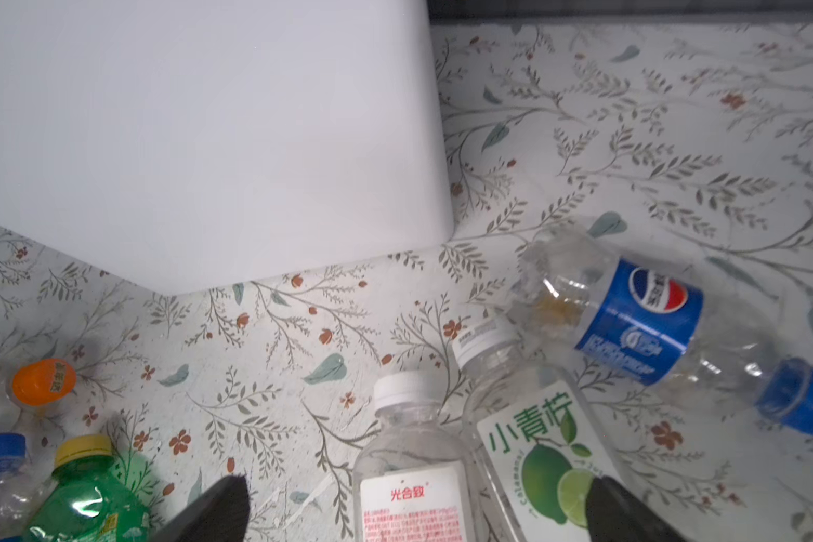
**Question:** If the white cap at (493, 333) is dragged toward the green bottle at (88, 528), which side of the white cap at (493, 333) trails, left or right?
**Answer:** right

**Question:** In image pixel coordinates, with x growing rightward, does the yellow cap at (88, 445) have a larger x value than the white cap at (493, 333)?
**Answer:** no

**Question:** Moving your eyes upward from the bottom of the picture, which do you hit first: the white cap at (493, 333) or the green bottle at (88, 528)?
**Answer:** the green bottle

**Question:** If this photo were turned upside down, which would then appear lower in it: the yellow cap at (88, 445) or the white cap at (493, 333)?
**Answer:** the white cap

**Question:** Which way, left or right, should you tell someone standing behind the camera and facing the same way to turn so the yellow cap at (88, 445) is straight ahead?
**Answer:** left

